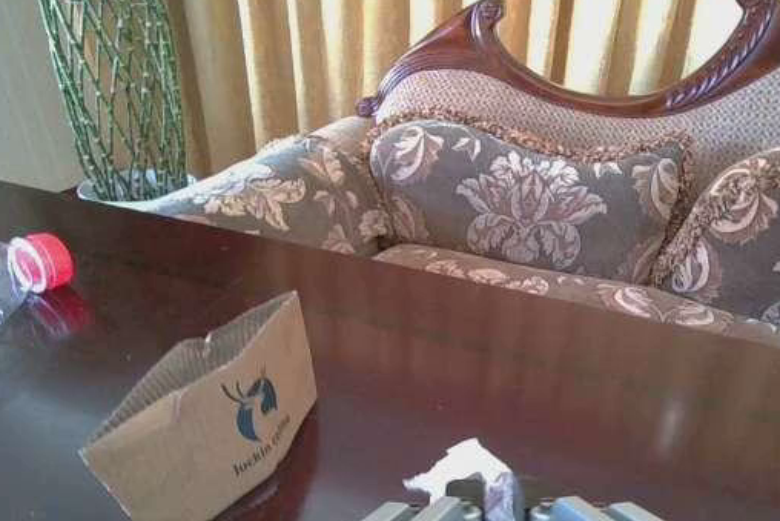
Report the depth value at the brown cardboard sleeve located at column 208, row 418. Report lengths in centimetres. Estimated at 21.7 cm.
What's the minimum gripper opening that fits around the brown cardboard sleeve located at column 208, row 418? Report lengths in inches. 2.5 in, roughly.
